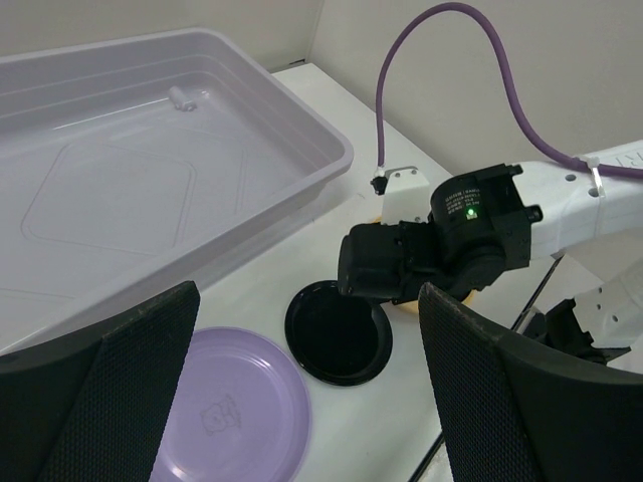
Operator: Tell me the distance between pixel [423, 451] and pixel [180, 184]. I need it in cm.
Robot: Roughly 50 cm.
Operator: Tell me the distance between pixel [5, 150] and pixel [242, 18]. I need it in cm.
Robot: Roughly 47 cm.
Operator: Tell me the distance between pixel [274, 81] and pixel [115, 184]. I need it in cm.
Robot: Roughly 30 cm.
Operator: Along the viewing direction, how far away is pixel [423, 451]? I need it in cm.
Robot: The depth is 48 cm.
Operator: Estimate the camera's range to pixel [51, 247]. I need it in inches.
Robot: I'd estimate 19 in.
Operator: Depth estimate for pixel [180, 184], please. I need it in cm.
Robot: 61 cm or so.
